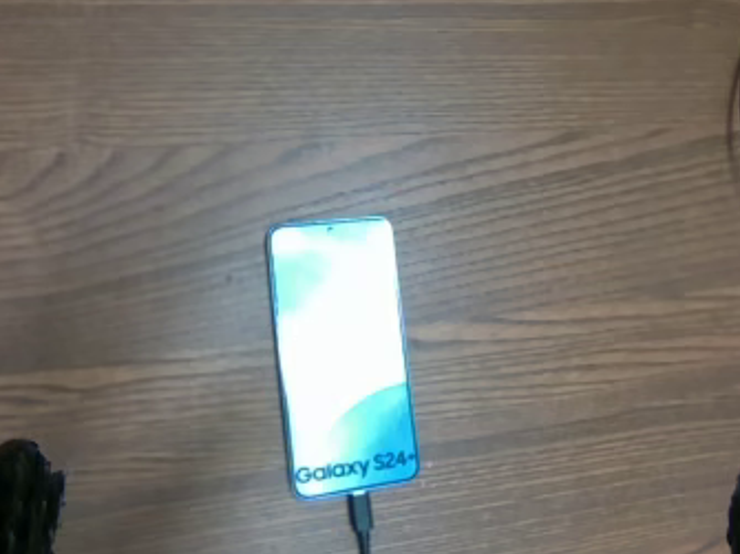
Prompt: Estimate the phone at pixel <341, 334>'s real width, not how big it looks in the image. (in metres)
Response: 0.07 metres.

